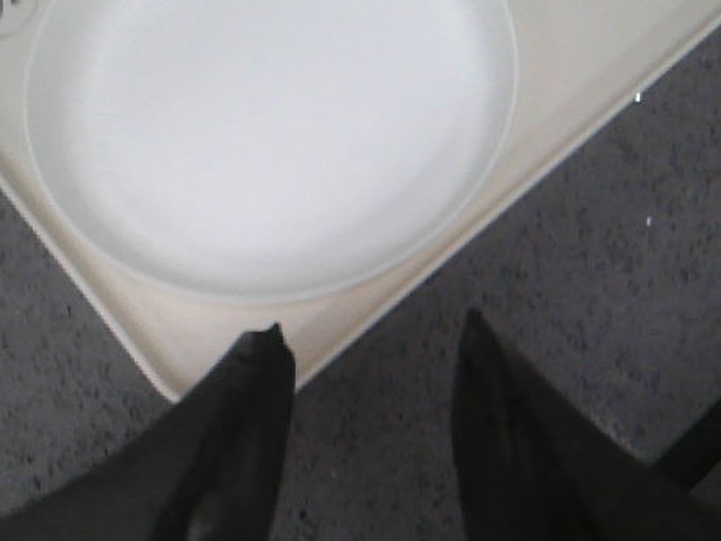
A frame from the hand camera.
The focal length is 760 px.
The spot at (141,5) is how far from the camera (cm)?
The spot at (141,5) sits about 31.6 cm away.
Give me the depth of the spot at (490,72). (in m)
0.288 m or so.
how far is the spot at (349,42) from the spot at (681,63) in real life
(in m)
roughly 0.129 m
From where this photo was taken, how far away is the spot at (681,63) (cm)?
Roughly 28.9 cm.
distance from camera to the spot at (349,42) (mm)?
The spot at (349,42) sits about 302 mm away.
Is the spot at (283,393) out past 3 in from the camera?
yes
